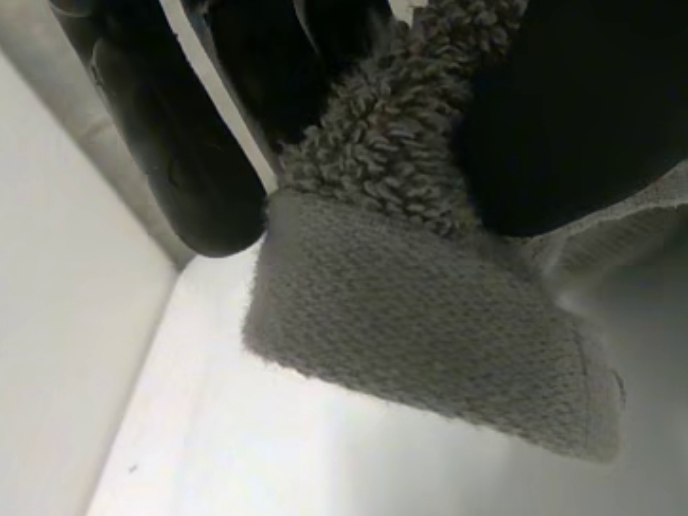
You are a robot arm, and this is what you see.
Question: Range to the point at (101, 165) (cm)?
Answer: 66.1 cm

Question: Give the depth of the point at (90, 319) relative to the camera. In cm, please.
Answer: 51.5 cm

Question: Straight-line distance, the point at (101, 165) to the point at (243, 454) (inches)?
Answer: 15.7 in

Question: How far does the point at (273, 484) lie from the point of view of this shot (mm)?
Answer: 304 mm

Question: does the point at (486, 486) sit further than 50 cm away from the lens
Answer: no

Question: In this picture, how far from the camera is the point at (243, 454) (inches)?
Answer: 13.3 in

